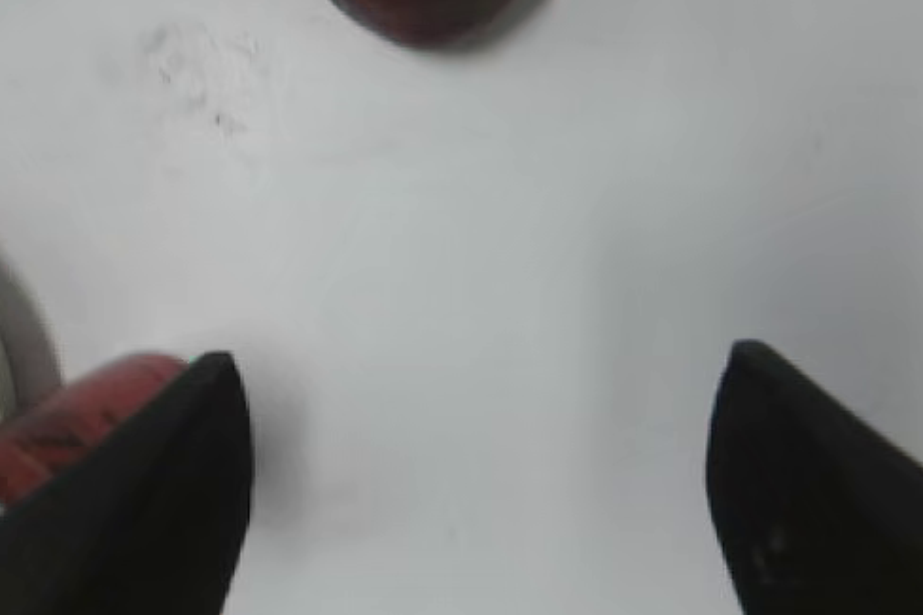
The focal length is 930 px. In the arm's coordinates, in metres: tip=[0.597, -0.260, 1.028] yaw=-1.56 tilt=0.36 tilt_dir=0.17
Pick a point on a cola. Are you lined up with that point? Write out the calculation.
Cola: pixel (0, 445)
Where the gripper would land: (512, 251)
Gap right in the picture ≈ -0.139 m
Gap up in the picture ≈ -0.043 m
Picture right, in the arm's axes = (cos(yaw), sin(yaw)) = (cos(-1.56), sin(-1.56)) = (0.011, -1.000)
Picture up, in the arm's axes = (-sin(yaw), cos(yaw)) = (1.000, 0.011)
Move = gap right × picture right + gap up × picture up = -0.139 × (0.011, -1.000) + (-0.043) × (1.000, 0.011) = (-0.045, 0.139) m
New position = tip + move = (0.597, -0.260) + (-0.045, 0.139) = (0.552, -0.121) m
Length of the move = √((-0.045)² + 0.139²) = 0.146 m
Lined up (within 0.02 m)? 0.146 ≥ 0.02, so no
